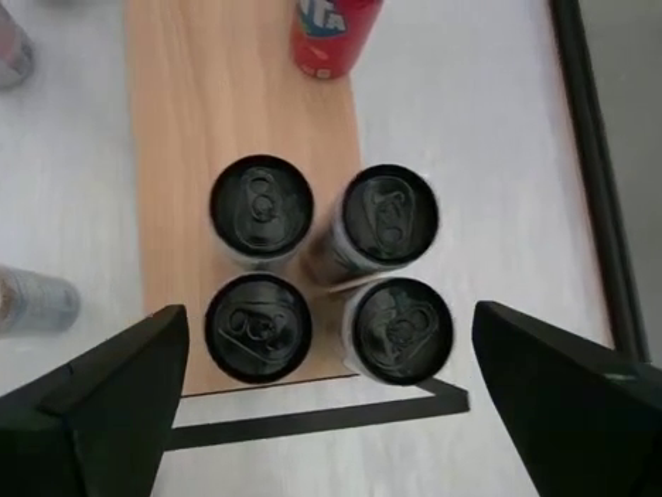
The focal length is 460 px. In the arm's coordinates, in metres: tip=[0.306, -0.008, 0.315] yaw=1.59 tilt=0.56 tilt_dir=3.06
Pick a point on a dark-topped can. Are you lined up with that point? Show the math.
Dark-topped can: pixel (378, 235)
Where the gripper would land: (293, 340)
Offset right in the image ≈ 0.045 m
Offset up in the image ≈ 0.054 m
Image right, in the arm's axes = (cos(yaw), sin(yaw)) = (cos(1.59), sin(1.59)) = (-0.019, 1.000)
Image up, in the arm's axes = (-sin(yaw), cos(yaw)) = (-1.000, -0.019)
Move = offset right · image right + offset up · image up = 0.045 · (-0.019, 1.000) + 0.054 · (-1.000, -0.019) = (-0.055, 0.044) m
New position = tip + move = (0.306, -0.008) + (-0.055, 0.044) = (0.251, 0.036) m
Distance to move = √((-0.055)² + 0.044²) = 0.070 m
Lined up (within 0.02 m)? 0.070 ≥ 0.02, so no
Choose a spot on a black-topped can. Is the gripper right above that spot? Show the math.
Black-topped can: pixel (258, 327)
Where the gripper would land: (293, 340)
Offset right in the image ≈ -0.017 m
Offset up in the image ≈ 0.006 m
Image right, in the arm's axes = (cos(yaw), sin(yaw)) = (cos(1.59), sin(1.59)) = (-0.019, 1.000)
Image up, in the arm's axes = (-sin(yaw), cos(yaw)) = (-1.000, -0.019)
Move = offset right · image right + offset up · image up = -0.017 · (-0.019, 1.000) + 0.006 · (-1.000, -0.019) = (-0.006, -0.017) m
New position = tip + move = (0.306, -0.008) + (-0.006, -0.017) = (0.300, -0.025) m
Distance to move = √((-0.006)² + (-0.017)²) = 0.018 m
Lined up (within 0.02 m)? 0.018 < 0.02, so yes
